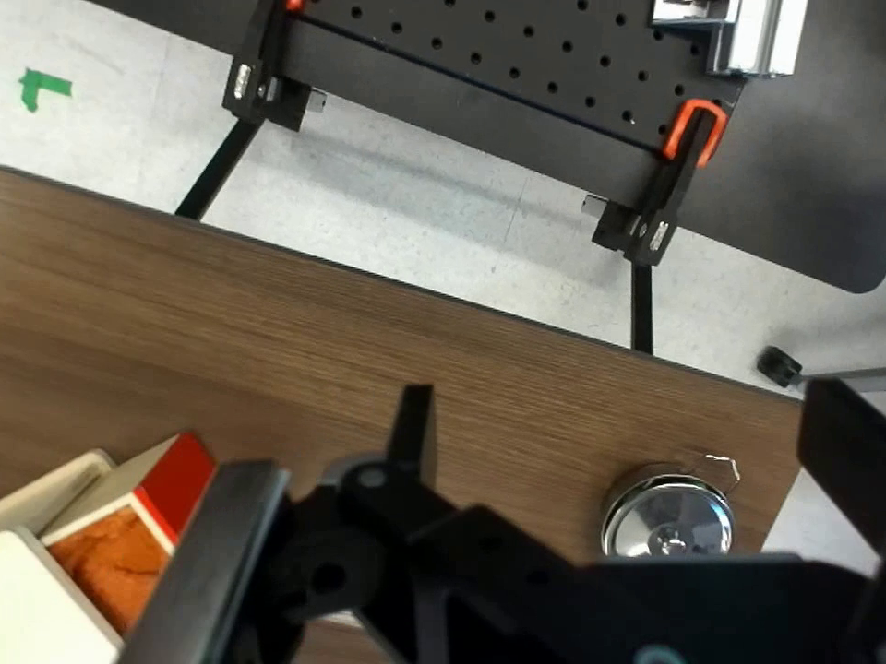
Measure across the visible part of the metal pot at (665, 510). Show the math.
True size ≈ 9.5 cm
Edge pixels: (604, 507), (729, 504)
Apparent size = √((729 - 604)² + (507 - 504)²) = 125 px
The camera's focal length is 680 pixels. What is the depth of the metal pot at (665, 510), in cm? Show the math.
Depth = focal length × true size / apparent size = 680 × 9.5 / 125 = 51.7 cm
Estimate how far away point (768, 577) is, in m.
0.093
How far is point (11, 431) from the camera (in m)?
0.504
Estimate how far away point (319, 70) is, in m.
0.465
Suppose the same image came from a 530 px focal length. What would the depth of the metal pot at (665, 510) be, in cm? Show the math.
Depth = focal length × true size / apparent size = 530 × 9.5 / 125 = 40.3 cm
